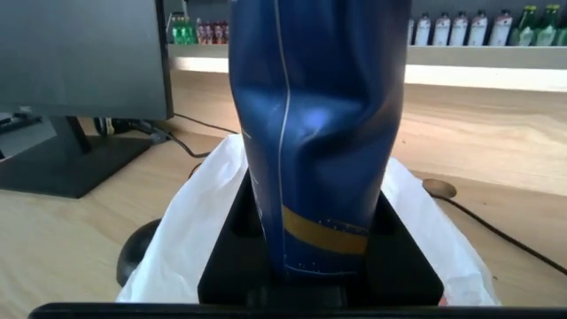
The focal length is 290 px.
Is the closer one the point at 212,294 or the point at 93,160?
the point at 212,294

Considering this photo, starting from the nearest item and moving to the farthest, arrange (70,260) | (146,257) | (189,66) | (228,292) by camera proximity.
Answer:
(228,292)
(146,257)
(70,260)
(189,66)

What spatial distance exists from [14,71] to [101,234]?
11.83 inches

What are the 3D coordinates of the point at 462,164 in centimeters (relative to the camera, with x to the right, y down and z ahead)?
(25.4, 0.3, 40.4)

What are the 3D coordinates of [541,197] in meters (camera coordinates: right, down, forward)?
(0.334, 0.044, 0.371)

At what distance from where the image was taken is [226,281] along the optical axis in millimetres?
68

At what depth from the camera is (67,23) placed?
39.9 cm

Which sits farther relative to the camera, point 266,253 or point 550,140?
point 550,140

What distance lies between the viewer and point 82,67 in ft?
1.358

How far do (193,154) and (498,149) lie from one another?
459mm

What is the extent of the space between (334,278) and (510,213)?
38.8cm

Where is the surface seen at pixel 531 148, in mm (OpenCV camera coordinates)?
(311, -18, 359)

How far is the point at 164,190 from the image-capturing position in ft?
1.420

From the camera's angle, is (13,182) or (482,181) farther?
(13,182)

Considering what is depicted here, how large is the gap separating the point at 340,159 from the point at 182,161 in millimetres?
483

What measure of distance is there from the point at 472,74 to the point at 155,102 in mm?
373

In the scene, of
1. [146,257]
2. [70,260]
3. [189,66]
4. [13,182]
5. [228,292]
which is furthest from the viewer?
[13,182]

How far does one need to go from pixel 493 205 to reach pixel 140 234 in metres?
0.421

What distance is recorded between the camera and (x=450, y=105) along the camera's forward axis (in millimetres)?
374

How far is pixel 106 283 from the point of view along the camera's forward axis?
0.298 m

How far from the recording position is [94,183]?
17.66 inches

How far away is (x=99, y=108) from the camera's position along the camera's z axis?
42.4 cm

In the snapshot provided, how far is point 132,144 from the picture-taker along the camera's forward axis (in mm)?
548
